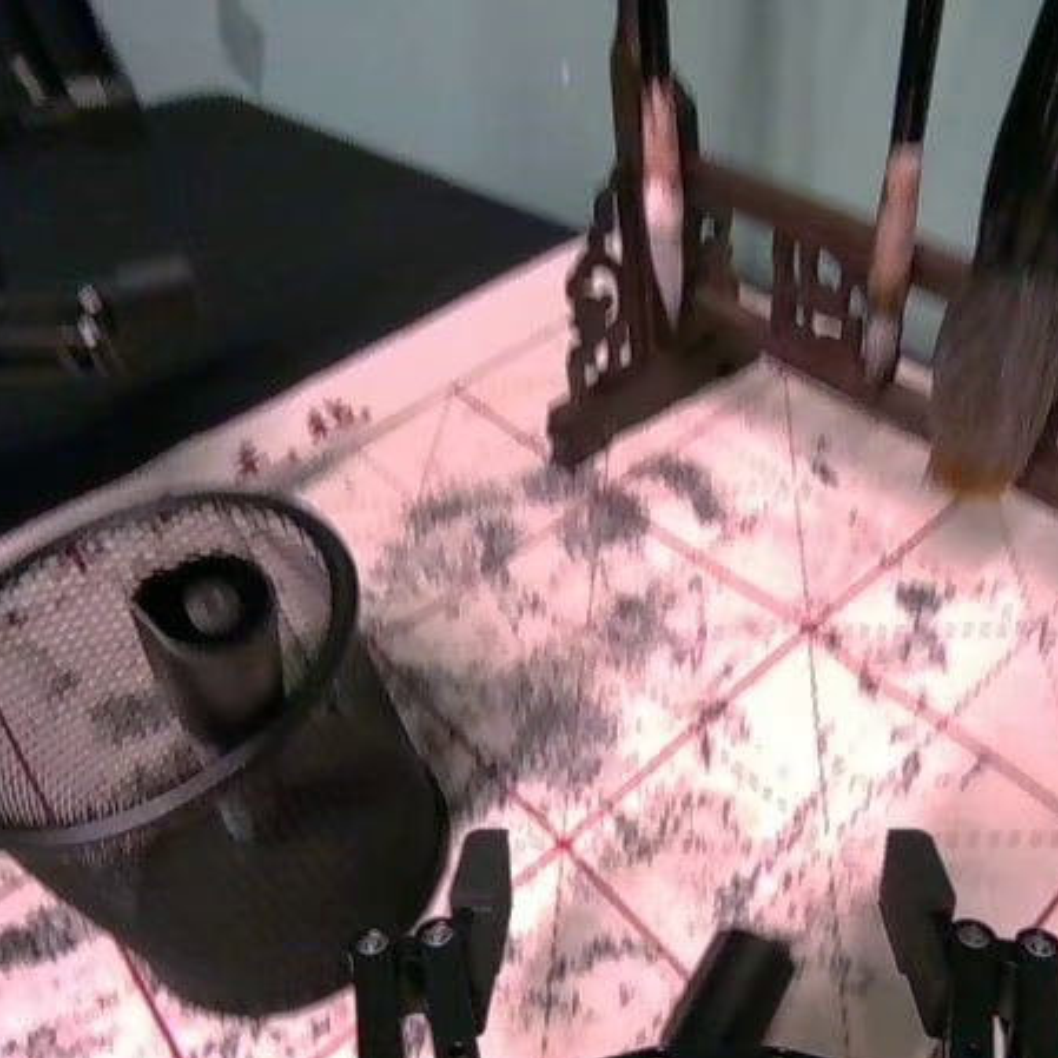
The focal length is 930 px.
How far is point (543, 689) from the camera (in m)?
0.300
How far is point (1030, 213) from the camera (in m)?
0.195
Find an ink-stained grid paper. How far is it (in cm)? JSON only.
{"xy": [849, 684], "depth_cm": 29.4}
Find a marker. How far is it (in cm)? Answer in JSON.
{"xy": [724, 993], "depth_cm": 21.3}
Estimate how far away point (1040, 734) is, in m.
0.276
